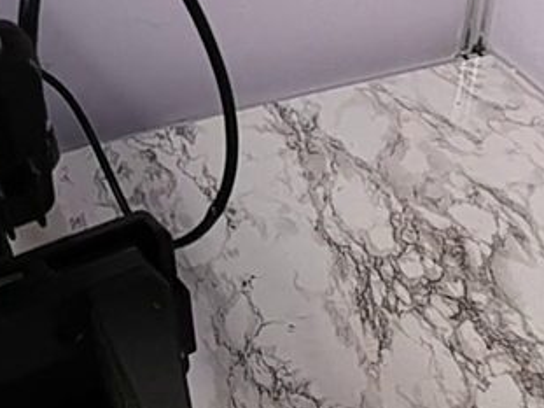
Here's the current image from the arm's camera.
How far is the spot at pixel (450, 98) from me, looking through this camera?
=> The depth is 75.0 centimetres.
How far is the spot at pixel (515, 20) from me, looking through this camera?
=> The depth is 81.1 centimetres.
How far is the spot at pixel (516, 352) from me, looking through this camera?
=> The depth is 47.6 centimetres.
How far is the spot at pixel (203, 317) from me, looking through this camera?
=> The depth is 49.9 centimetres.
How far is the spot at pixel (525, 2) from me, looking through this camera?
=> The depth is 77.9 centimetres.
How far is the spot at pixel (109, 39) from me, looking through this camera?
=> The depth is 66.8 centimetres.
